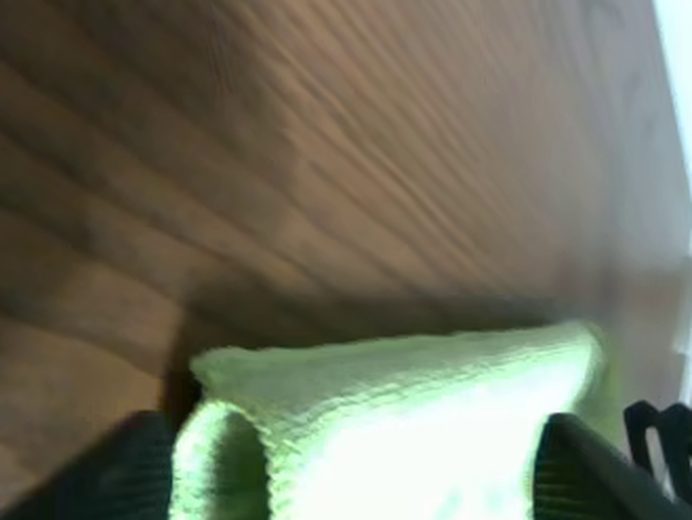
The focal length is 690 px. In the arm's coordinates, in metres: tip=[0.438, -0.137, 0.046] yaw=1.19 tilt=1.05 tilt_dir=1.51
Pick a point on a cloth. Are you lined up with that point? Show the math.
Cloth: pixel (356, 445)
Going straight down, the gripper lands at: (83, 360)
Gap right in the picture ≈ 0.054 m
Gap up in the picture ≈ -0.035 m
Picture right, in the arm's axes = (cos(yaw), sin(yaw)) = (cos(1.19), sin(1.19)) = (0.372, 0.928)
Picture up, in the arm's axes = (-sin(yaw), cos(yaw)) = (-0.928, 0.372)
Move = gap right × picture right + gap up × picture up = 0.054 × (0.372, 0.928) + (-0.035) × (-0.928, 0.372) = (0.053, 0.037) m
Target = tip + move = (0.438, -0.137) + (0.053, 0.037) = (0.491, -0.100) m
Length of the move = √(0.053² + 0.037²) = 0.065 m
Lined up (within 0.02 m)? 0.065 ≥ 0.02, so no
